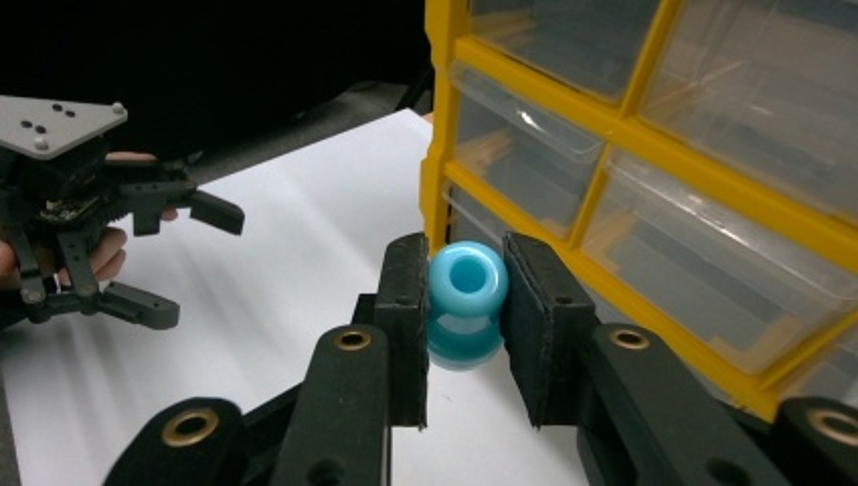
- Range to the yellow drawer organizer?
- Estimated at 0.195 m.
